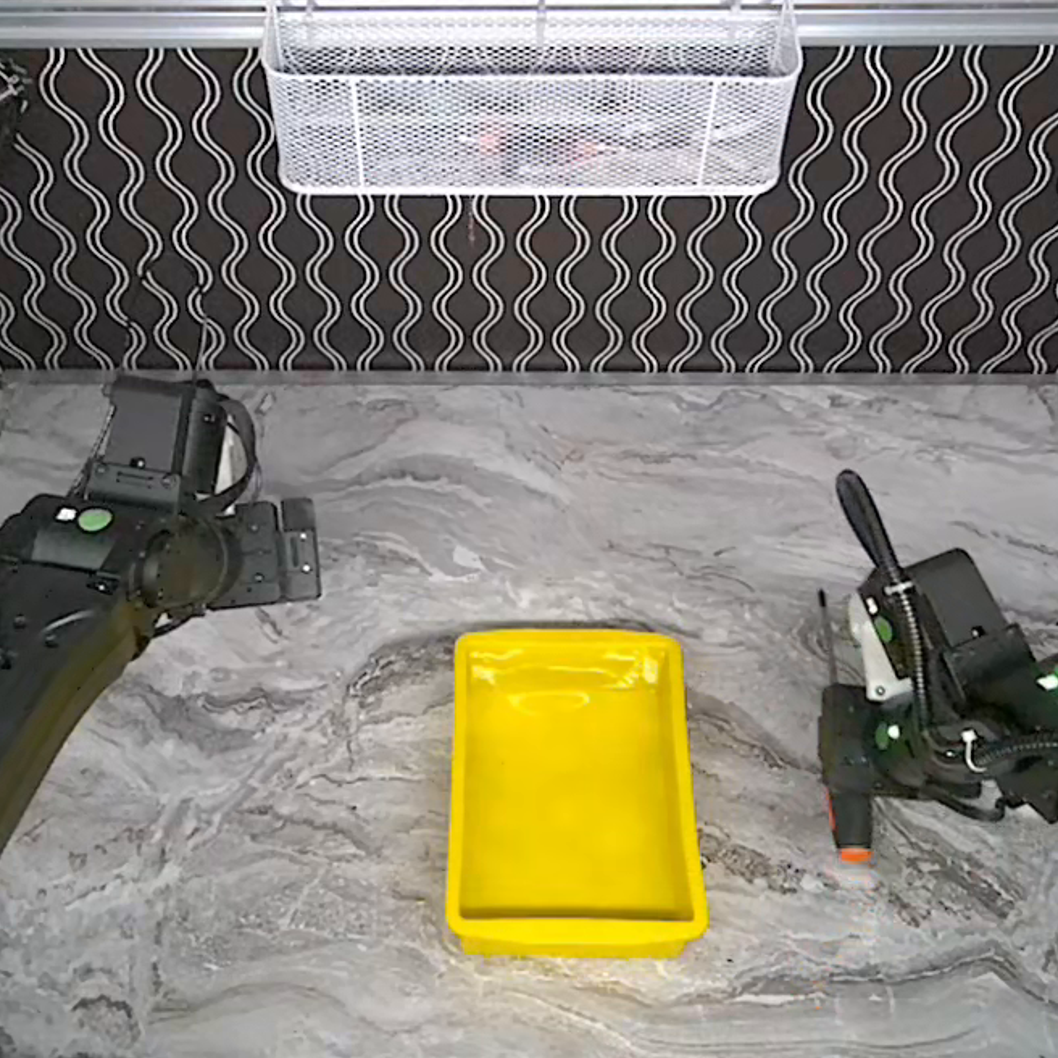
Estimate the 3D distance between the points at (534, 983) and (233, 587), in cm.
36.3
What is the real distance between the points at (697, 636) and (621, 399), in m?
0.285
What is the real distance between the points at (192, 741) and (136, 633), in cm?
42.5
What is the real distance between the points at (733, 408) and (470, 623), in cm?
37.1
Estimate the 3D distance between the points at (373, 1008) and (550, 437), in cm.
55.6
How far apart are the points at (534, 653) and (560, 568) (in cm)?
10.7
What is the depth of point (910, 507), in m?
1.144
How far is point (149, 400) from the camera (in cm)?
64.2
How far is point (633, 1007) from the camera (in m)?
0.849
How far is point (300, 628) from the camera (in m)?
1.046
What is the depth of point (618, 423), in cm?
119.6
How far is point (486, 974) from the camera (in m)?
0.862
